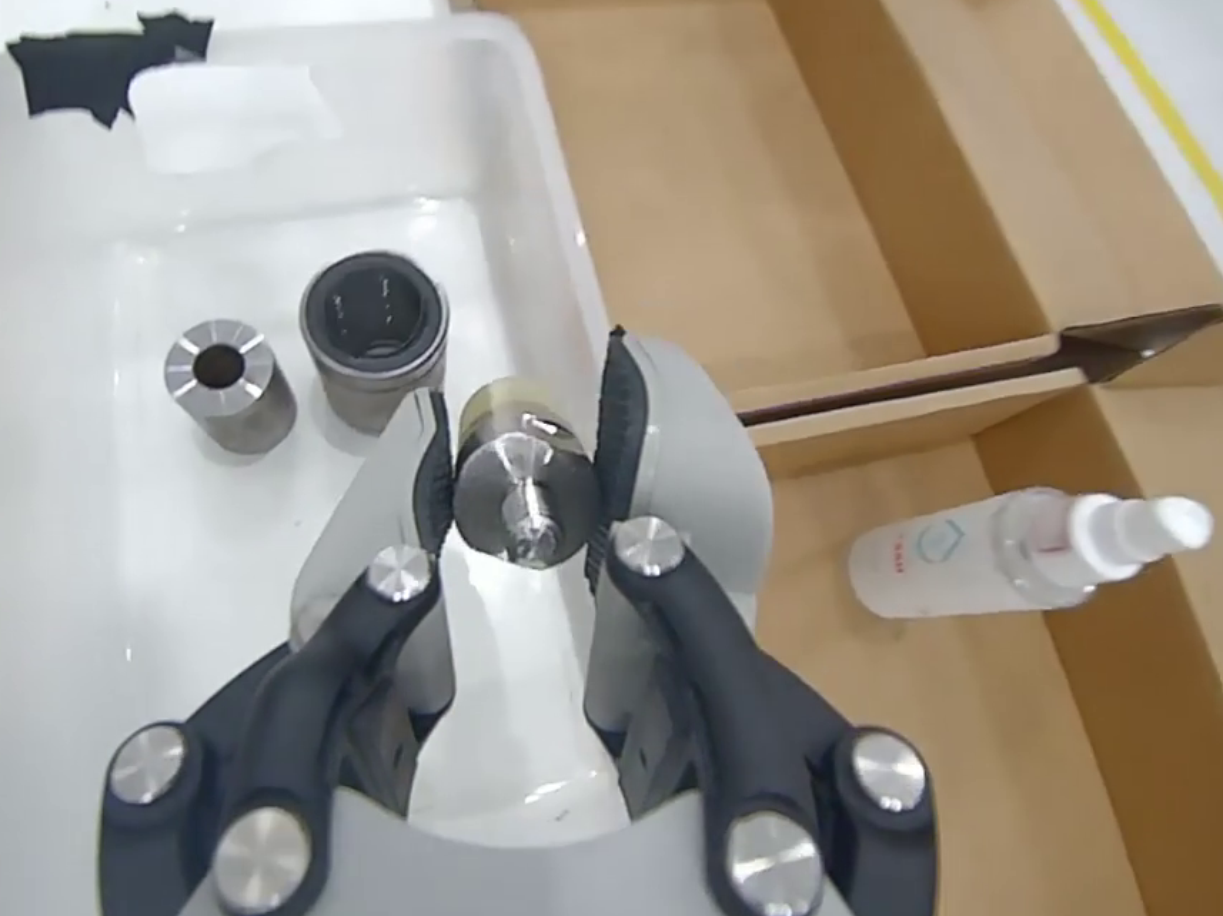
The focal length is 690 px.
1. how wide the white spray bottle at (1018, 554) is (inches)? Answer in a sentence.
My estimate is 1.6 in.
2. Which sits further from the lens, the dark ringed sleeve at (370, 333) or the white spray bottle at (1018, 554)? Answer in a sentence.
The dark ringed sleeve, it's more distant.
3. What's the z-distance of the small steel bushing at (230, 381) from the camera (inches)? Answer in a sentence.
The small steel bushing at (230, 381) sits about 10.1 in away.
